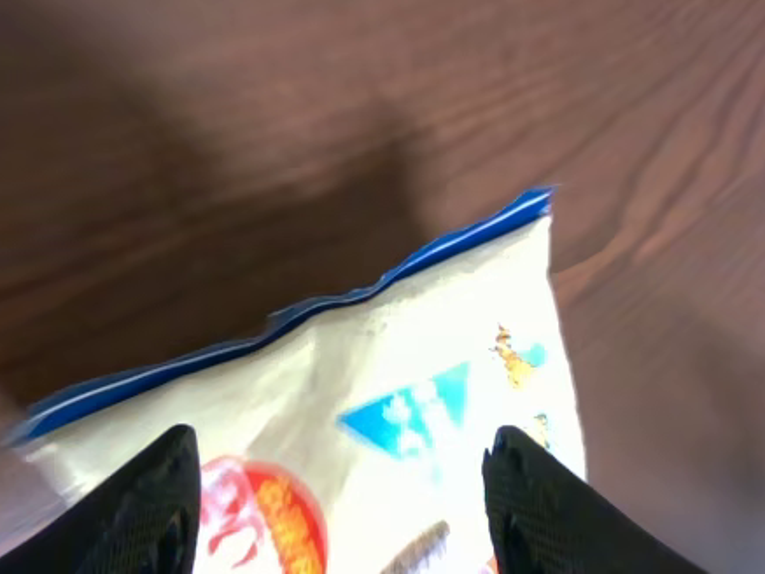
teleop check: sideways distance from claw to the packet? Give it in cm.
0.3 cm to the right
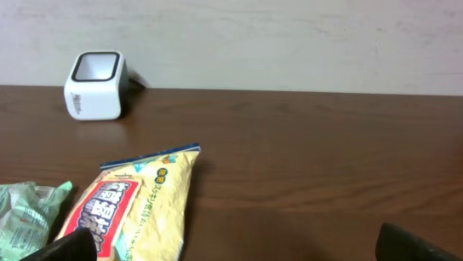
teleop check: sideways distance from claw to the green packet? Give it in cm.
19.7 cm to the left
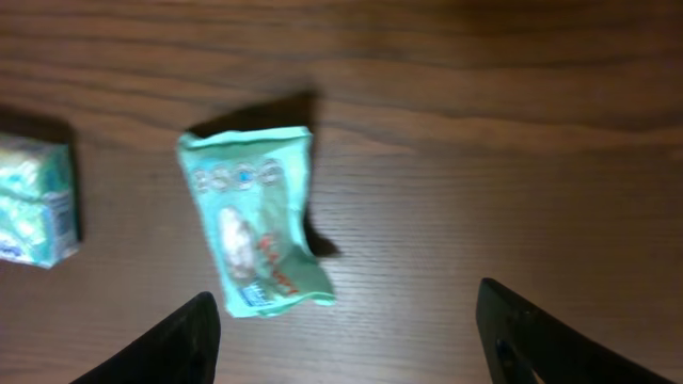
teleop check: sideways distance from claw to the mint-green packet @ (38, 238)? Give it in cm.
18.0 cm to the left
